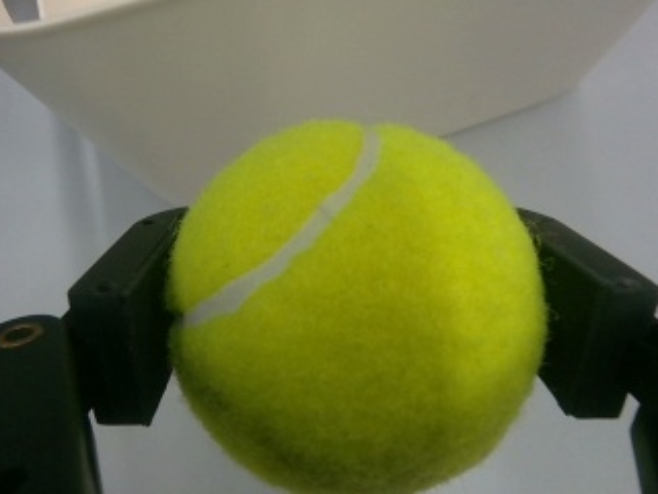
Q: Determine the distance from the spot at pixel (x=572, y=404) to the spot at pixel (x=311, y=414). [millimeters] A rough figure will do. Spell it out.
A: Forty-eight millimetres
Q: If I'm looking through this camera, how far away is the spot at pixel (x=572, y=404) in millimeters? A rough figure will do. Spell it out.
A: Seventy-six millimetres
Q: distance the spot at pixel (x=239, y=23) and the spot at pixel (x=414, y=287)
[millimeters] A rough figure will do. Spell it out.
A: Eighty-nine millimetres
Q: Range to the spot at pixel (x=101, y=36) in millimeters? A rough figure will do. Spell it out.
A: One hundred millimetres
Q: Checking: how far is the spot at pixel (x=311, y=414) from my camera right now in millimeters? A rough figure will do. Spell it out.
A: Fifty-five millimetres
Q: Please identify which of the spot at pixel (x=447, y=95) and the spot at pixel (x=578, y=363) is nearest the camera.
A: The spot at pixel (x=578, y=363)
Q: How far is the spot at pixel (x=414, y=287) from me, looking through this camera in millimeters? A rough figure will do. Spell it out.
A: Fifty-five millimetres
